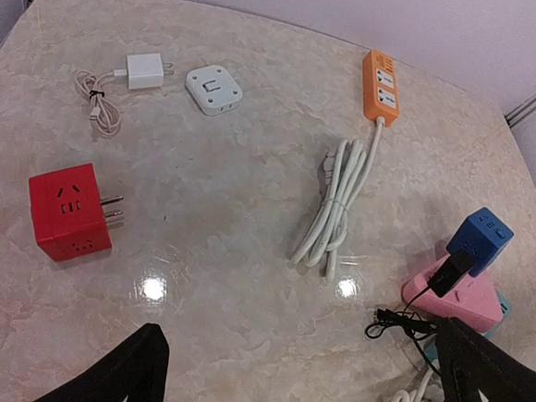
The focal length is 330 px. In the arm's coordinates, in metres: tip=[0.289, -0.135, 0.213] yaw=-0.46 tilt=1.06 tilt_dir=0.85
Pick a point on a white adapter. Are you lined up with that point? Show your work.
White adapter: pixel (213, 87)
Going straight down, the gripper lands at: (202, 349)
Offset right in the picture ≈ -0.026 m (as if seen from straight overhead; perspective puts the point's pixel right of the landing spot)
Offset up in the picture ≈ 0.286 m
Picture right, in the arm's axes = (cos(yaw), sin(yaw)) = (cos(-0.46), sin(-0.46)) = (0.896, -0.444)
Picture up, in the arm's axes = (-sin(yaw), cos(yaw)) = (0.444, 0.896)
Move = offset right * picture right + offset up * picture up = -0.026 * (0.896, -0.444) + 0.286 * (0.444, 0.896) = (0.104, 0.268) m
Goal = tip + move = (0.289, -0.135) + (0.104, 0.268) = (0.393, 0.133) m
Length of the move = sqrt(0.104^2 + 0.268^2) = 0.287 m
Lined up (within 0.02 m)? 0.287 >= 0.02, so no
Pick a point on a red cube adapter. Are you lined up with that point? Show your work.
Red cube adapter: pixel (67, 203)
Going straight down, the gripper lands at: (202, 349)
Offset right in the picture ≈ -0.128 m
Offset up in the picture ≈ 0.089 m
Picture right, in the arm's axes = (cos(yaw), sin(yaw)) = (cos(-0.46), sin(-0.46)) = (0.896, -0.444)
Picture up, in the arm's axes = (-sin(yaw), cos(yaw)) = (0.444, 0.896)
Move = offset right * picture right + offset up * picture up = -0.128 * (0.896, -0.444) + 0.089 * (0.444, 0.896) = (-0.075, 0.137) m
Goal = tip + move = (0.289, -0.135) + (-0.075, 0.137) = (0.214, 0.002) m
Length of the move = sqrt((-0.075)^2 + 0.137^2) = 0.156 m
Lined up (within 0.02 m)? 0.156 >= 0.02, so no
